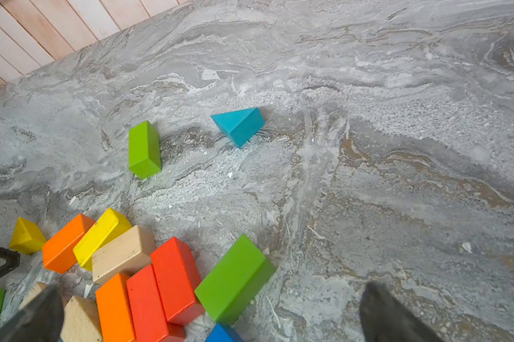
What advance is still needed to bring the fingertips level with the orange block at pixel (112, 296) (centimetres)? Answer in JSON.
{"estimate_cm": 12.5}
How much farther forward along the approach axis is the green block at pixel (227, 290) than the fingertips (centimetres)? Answer in JSON.
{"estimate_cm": 9.9}
you're the gripper. is the big yellow block at pixel (112, 225) less than 20 cm from your fingertips? Answer in JSON.
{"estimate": false}
What direction, left or right, puts the gripper in line with the orange block at pixel (112, 296)? Answer in JSON.
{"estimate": "left"}
